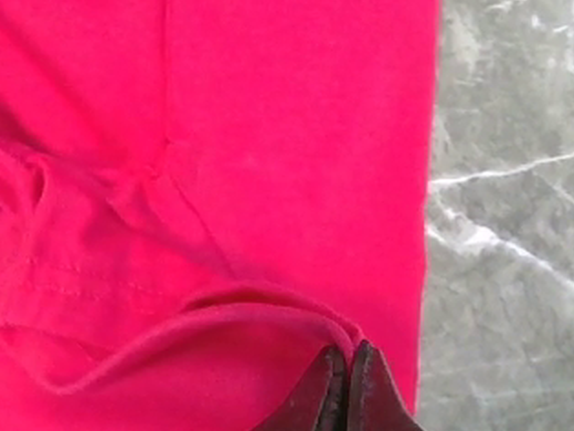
[request] Between the surface at (238,245) and the surface at (234,157), how far is it?
[1] 69 mm
[2] 20 mm
[3] 46 mm
[4] 31 mm
[reply] [4] 31 mm
[request] Measure how much further back the surface at (406,386) is relative to the surface at (17,260).
[1] 57 mm
[2] 40 mm
[reply] [1] 57 mm
[request] Which one is closer to the lens, the surface at (372,358) or the surface at (238,245), in this image?
[1] the surface at (238,245)
[2] the surface at (372,358)
[reply] [2] the surface at (372,358)
[request] Check whether the distance from the camera to the surface at (547,336) exceeds 100 mm.
[1] No
[2] Yes
[reply] [2] Yes
[request] Tell me the distance from the camera to the surface at (364,377).
[1] 178 mm
[2] 121 mm
[3] 390 mm
[4] 264 mm
[reply] [2] 121 mm
[request] What's the camera depth reading for the surface at (234,157)?
[1] 248 mm
[2] 399 mm
[3] 154 mm
[4] 96 mm
[reply] [1] 248 mm
[request] Taking depth into account, what's the distance between the surface at (406,386) and the surface at (547,336)?
[1] 71 mm
[2] 42 mm
[reply] [1] 71 mm
